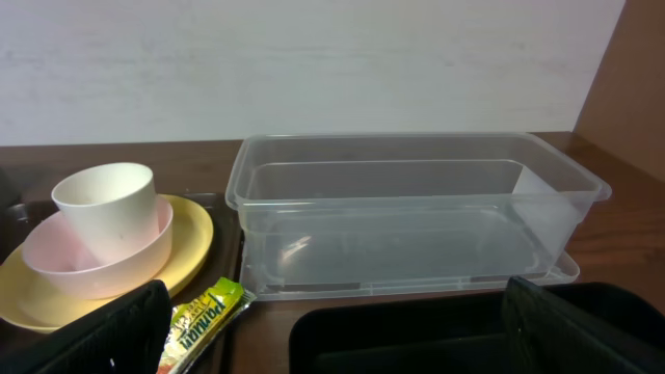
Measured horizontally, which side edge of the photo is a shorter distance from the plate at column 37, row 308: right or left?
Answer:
left
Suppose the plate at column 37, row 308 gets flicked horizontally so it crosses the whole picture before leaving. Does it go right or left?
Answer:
right
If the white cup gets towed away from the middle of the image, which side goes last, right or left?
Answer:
right
